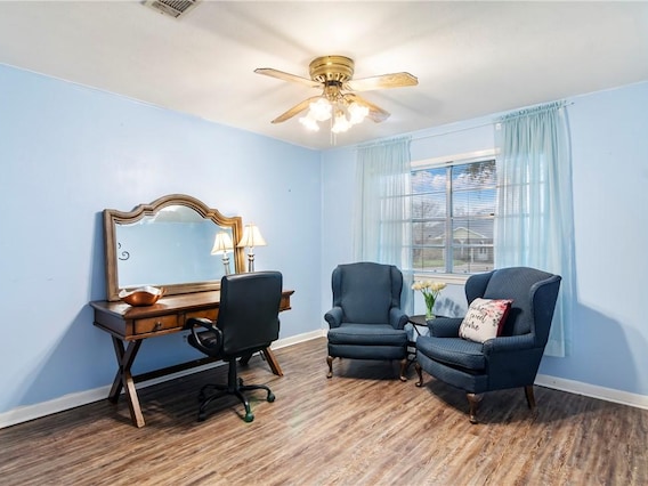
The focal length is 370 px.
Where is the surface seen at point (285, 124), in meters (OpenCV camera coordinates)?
(-0.41, -1.24, 3.91)

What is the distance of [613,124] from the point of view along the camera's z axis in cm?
311

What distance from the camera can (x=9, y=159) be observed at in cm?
254

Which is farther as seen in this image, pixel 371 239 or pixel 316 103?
pixel 371 239

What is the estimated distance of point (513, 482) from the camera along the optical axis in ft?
6.74

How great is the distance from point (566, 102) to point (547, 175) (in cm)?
63

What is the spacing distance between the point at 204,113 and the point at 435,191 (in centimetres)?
256

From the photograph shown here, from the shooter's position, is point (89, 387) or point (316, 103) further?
point (89, 387)

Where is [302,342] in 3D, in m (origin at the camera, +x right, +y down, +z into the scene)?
(-0.27, 1.25, 4.68)

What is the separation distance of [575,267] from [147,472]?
351 cm

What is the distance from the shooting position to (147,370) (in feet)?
10.7

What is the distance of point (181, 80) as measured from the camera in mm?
2801

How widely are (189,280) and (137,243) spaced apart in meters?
0.59

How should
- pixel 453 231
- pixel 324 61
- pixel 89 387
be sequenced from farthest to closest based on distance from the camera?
pixel 453 231 > pixel 89 387 > pixel 324 61

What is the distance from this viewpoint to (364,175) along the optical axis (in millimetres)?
4580

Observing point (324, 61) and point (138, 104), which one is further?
point (138, 104)

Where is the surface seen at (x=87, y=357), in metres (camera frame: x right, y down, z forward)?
(-1.89, 0.92, 2.91)

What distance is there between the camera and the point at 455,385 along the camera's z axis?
279cm

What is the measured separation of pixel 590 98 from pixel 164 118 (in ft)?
12.1

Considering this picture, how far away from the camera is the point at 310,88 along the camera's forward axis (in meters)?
2.83

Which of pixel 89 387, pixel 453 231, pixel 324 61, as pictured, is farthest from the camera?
pixel 453 231

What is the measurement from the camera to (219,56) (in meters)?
2.43

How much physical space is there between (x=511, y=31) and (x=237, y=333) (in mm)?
2594
